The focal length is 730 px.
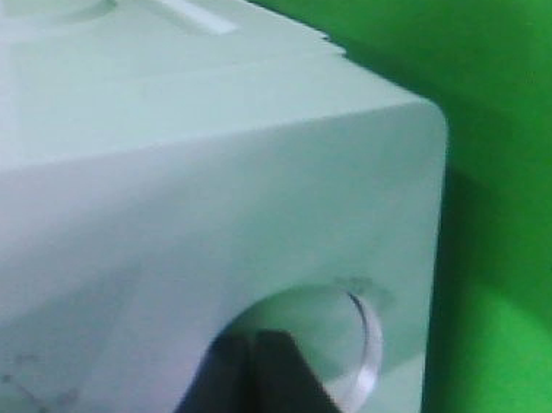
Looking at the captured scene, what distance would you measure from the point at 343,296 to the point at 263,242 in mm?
20

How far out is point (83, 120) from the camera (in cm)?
10.3

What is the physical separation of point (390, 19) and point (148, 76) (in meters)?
0.056

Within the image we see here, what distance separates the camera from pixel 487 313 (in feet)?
0.456

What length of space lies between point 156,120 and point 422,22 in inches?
2.54

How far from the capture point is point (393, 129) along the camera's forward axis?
113 mm

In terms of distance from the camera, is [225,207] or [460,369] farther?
[460,369]

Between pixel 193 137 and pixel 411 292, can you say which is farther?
pixel 411 292

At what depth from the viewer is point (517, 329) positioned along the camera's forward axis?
0.436 ft

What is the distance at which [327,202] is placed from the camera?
112mm

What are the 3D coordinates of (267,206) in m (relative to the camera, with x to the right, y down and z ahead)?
(-0.001, 0.000, 0.108)

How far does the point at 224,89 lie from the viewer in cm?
11.8

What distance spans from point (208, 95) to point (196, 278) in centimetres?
2.9

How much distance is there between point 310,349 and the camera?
12.1 cm

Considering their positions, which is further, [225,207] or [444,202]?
[444,202]

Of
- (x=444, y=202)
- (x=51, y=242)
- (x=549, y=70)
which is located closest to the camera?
(x=51, y=242)

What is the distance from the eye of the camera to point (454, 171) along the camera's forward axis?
0.459 feet

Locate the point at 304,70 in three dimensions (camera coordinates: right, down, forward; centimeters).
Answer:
(0.5, -2.4, 12.9)

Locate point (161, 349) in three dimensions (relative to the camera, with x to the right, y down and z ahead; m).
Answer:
(-0.017, 0.021, 0.108)

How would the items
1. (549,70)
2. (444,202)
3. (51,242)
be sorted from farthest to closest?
(444,202) → (549,70) → (51,242)

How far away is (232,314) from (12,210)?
38 millimetres

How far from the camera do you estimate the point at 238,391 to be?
98 millimetres

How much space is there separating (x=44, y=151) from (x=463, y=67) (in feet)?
0.258
